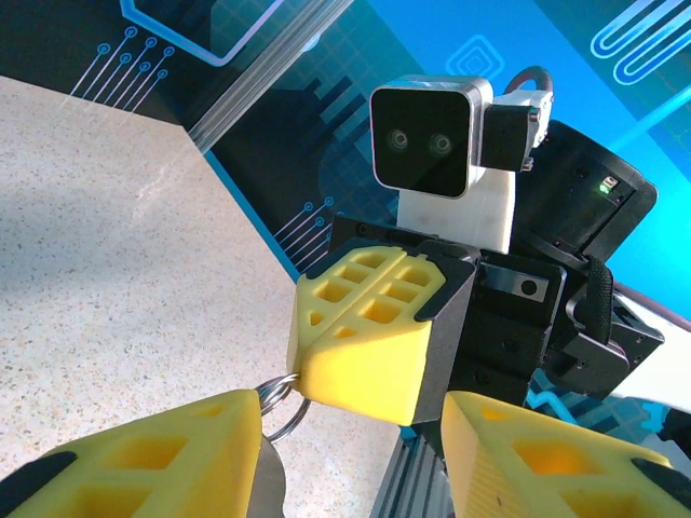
How far away does the surface at (641, 473) sit from the point where this was shot? Tell me briefly.
Its depth is about 59mm.

Which is farther out, the surface at (214, 219) or the surface at (588, 328)? Tell me briefly.
The surface at (214, 219) is deeper.

Could you estimate how far the surface at (459, 373) is from the camera? Tell me briefly.
I'd estimate 172mm.

distance camera the surface at (30, 273)
Tell me briefly.
Around 374mm.

Quick one: depth of the surface at (1, 355)? Tell me briefly.
315mm from the camera.

For the log: distance between the surface at (30, 273) and the surface at (214, 219)? Tell me briefly.
330mm or so.

How far apart, point to point, are the surface at (307, 75) and the surface at (588, 328)? Tell me briefly.
Approximately 706mm.

the depth at the surface at (307, 75)? Tell me briefly.
Around 790mm.

